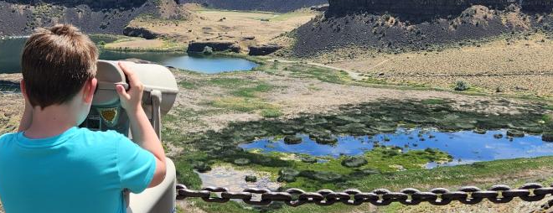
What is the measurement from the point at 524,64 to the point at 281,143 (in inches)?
1692

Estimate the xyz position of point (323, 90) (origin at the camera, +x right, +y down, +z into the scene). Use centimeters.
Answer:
(370, -125, 5661)

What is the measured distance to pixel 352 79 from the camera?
67.8 meters

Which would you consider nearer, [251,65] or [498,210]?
[498,210]

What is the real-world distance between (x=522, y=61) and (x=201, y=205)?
5664 cm

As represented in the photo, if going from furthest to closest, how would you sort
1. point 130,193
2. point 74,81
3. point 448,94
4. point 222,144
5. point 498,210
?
point 448,94, point 222,144, point 498,210, point 130,193, point 74,81

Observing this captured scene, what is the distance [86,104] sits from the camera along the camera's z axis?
2197 mm

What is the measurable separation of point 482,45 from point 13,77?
2076 inches

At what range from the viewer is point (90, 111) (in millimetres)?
2585

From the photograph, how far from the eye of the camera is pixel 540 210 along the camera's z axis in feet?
14.0

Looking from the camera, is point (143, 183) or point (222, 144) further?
point (222, 144)

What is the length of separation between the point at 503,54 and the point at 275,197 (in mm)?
76125

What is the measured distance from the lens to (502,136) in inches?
1612

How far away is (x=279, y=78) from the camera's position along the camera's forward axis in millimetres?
64661

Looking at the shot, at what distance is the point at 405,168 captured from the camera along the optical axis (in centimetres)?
3113

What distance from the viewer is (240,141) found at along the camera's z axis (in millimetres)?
35778

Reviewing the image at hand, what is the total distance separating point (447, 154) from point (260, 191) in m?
31.9

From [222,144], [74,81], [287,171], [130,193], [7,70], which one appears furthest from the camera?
[7,70]

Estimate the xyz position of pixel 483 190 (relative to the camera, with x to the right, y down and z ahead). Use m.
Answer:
(1.11, 0.46, 3.94)

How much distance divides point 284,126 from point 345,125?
147 inches

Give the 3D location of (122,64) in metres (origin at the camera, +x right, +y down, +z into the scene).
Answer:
(-0.56, -0.15, 2.47)

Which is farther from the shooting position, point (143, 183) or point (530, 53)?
point (530, 53)

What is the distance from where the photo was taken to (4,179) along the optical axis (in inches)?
83.6
